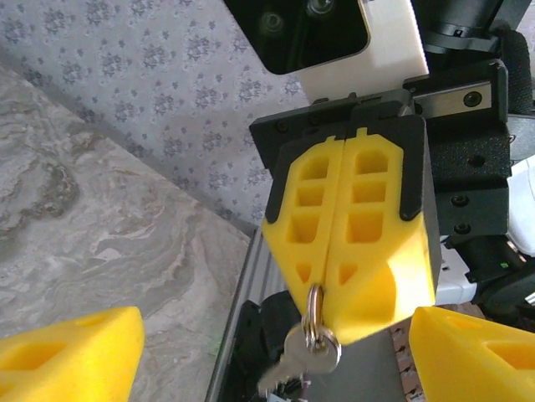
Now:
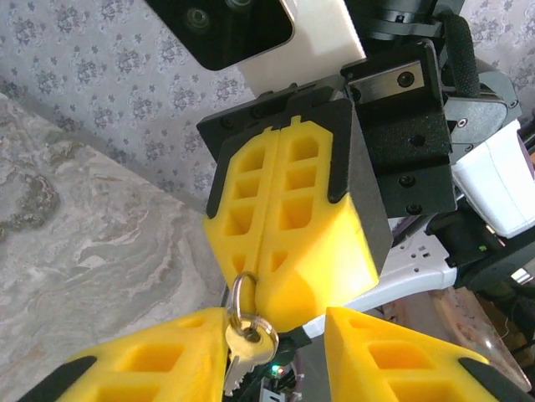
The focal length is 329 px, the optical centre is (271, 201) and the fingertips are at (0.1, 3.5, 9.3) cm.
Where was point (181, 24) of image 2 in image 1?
[254, 27]
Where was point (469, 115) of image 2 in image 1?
[518, 132]
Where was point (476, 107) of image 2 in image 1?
[525, 124]
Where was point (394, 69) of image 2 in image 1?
[461, 87]
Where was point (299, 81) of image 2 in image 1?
[359, 91]
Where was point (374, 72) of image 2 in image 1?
[439, 89]
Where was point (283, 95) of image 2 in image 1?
[345, 105]
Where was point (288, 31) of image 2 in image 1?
[363, 43]
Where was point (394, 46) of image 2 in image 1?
[452, 62]
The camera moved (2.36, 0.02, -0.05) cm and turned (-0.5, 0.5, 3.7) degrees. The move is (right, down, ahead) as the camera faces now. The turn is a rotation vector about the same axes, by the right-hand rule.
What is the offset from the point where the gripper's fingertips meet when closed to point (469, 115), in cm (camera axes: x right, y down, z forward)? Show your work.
Match in image 1: (518, 132)
Lens distortion: small
Without the rotation = (518, 132) rotated by (0.5, -0.5, -3.7) degrees = (509, 114)
Shift in x = 509 − 469 = 40 px
Pixels from centre = 509 − 271 = 238 px
Depth = (focal length × move right − pixels from centre × move ahead) ÷ shift = (329 × 2.36 − 238 × (-0.05)) ÷ 40 = (776.44 − (-11.9)) ÷ 40 = 788.34 ÷ 40 = 19.7 cm
Right of the camera ≈ 12.0 cm
Down from the camera ≈ -5.2 cm
Offset = (right, down, depth) − fingertips = (12.0, -5.2, 19.7) − (0.1, 3.5, 9.3) = (11.9, -8.7, 10.4) cm
If I closed now, would that point be between the fingertips? no
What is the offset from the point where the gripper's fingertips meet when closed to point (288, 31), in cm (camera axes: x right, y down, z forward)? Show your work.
Match in image 1: (363, 43)
Lens distortion: small
Without the rotation = (363, 43) rotated by (0.5, -0.5, -3.7) degrees = (350, 34)
Shift in x = 350 − 288 = 62 px
Pixels from centre = 350 − 271 = 79 px
Depth = (focal length × move right − pixels from centre × move ahead) ÷ shift = (329 × 2.36 − 79 × (-0.05)) ÷ 62 = (776.44 − (-3.95)) ÷ 62 = 780.39 ÷ 62 = 12.6 cm
Right of the camera = (x − centre x) × depth ÷ focal length = (288 − 271) × 12.6 ÷ 329 = 0.7 cm
Down from the camera = (y − centre y) × depth ÷ focal length = (31 − 201) × 12.6 ÷ 329 = -6.5 cm
Offset = (right, down, depth) − fingertips = (0.7, -6.5, 12.6) − (0.1, 3.5, 9.3) = (0.6, -10.0, 3.3) cm
If I closed now, would that point be between the fingertips? no
